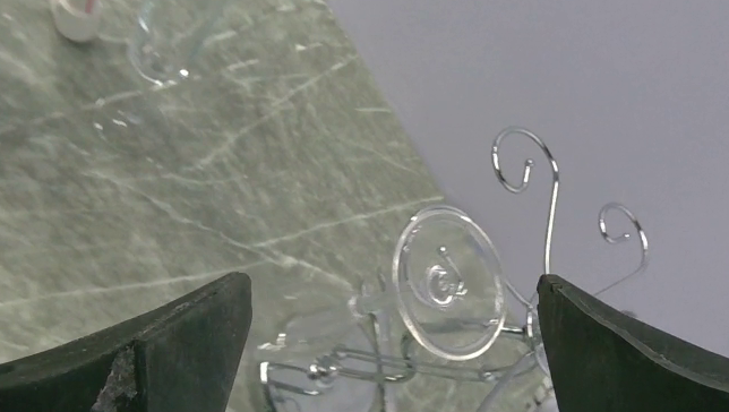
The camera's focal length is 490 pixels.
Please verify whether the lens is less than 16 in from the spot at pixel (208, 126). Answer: No
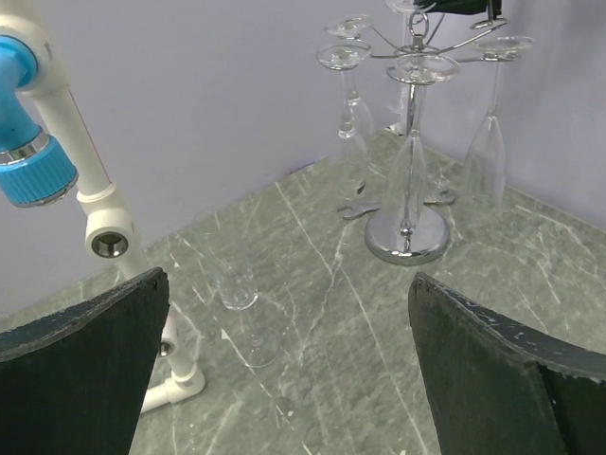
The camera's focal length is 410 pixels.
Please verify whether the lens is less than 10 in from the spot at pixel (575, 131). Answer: No
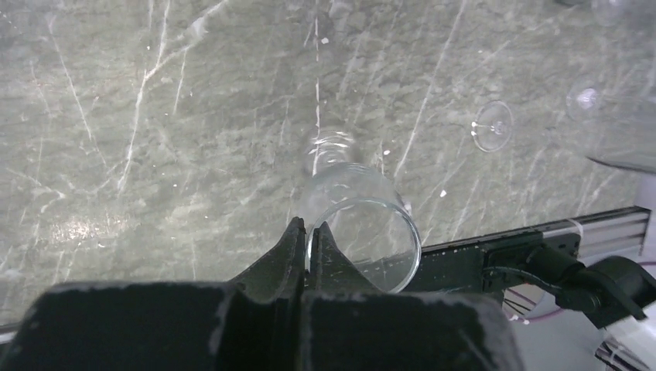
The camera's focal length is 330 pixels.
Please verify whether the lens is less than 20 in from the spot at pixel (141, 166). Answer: Yes
